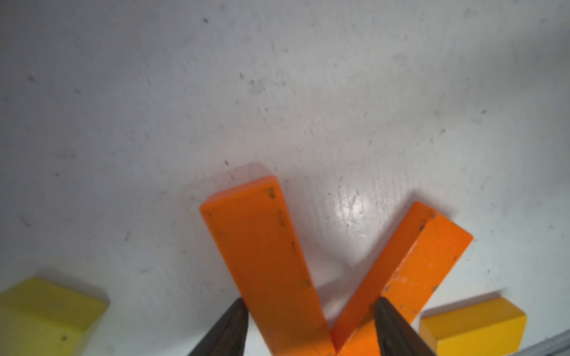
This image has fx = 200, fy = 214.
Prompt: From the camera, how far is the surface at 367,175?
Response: Around 0.090 meters

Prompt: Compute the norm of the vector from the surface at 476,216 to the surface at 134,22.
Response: Around 0.164 meters

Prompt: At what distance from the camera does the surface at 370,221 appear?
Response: Around 0.097 meters

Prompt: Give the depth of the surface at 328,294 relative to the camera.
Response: Around 0.105 meters

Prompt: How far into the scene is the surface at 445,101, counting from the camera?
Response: Around 0.086 meters

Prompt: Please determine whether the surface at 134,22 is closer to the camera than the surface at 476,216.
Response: Yes

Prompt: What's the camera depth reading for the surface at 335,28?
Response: Around 0.072 meters

